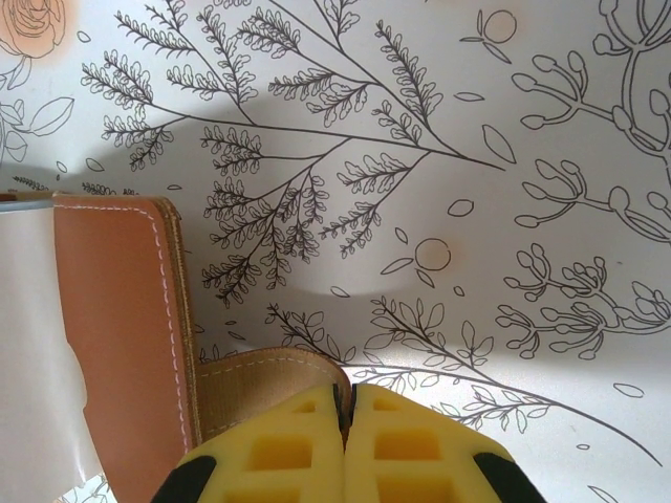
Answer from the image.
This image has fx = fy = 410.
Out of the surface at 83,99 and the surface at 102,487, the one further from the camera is the surface at 102,487.
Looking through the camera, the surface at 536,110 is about 0.09 m away.
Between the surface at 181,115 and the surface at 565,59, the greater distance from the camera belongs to the surface at 181,115.
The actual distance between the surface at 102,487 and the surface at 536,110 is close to 0.20 m.
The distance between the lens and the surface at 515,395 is 0.11 m.
